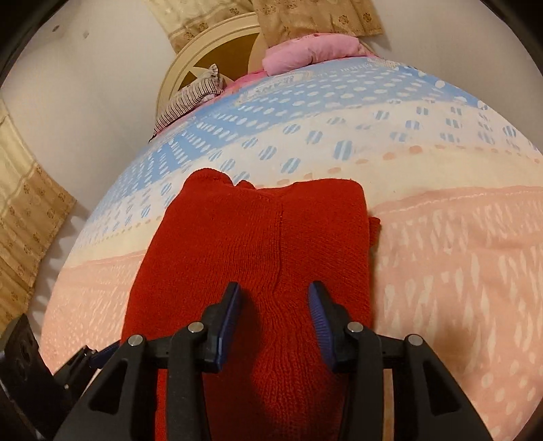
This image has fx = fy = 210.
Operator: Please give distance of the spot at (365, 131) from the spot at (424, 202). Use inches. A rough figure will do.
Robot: 6 in
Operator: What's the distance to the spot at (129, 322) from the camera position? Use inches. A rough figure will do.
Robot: 5 in
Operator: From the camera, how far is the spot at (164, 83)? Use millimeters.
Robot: 1243 mm
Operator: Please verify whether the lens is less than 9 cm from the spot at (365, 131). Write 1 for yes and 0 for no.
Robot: 0
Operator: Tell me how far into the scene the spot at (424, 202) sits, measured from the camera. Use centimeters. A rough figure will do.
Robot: 14 cm
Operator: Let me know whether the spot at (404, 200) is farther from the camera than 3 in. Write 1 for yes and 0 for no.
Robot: 1
